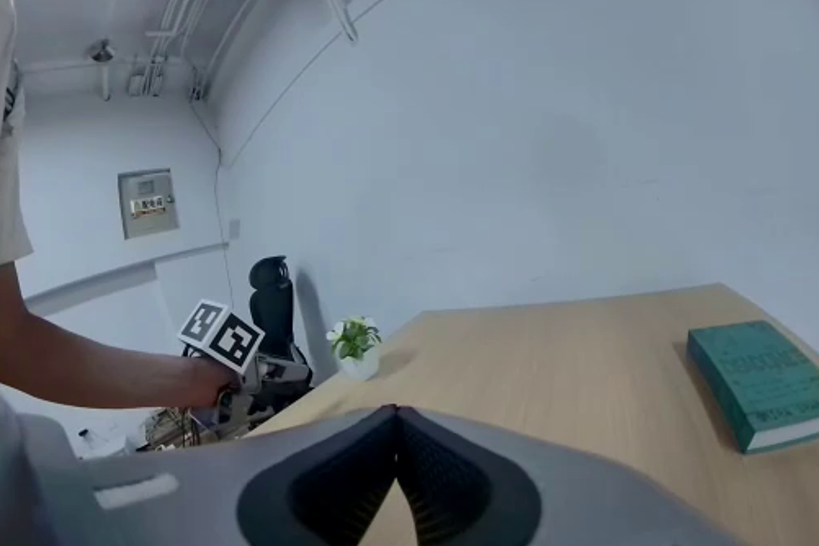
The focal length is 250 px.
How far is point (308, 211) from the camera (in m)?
1.271
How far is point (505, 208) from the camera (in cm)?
72.7
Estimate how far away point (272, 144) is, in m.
1.305
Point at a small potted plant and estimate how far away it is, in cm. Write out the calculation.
Pixel: (355, 337)
Edge pixels: (339, 358), (379, 337)
Span in the image = √((379 − 339)² + (358 − 337)²) = 45 px
Physical span ≈ 10.1 cm
Distance from the camera = focal length × physical span / span in the image = 250 × 10.1 / 45 = 56.1 cm
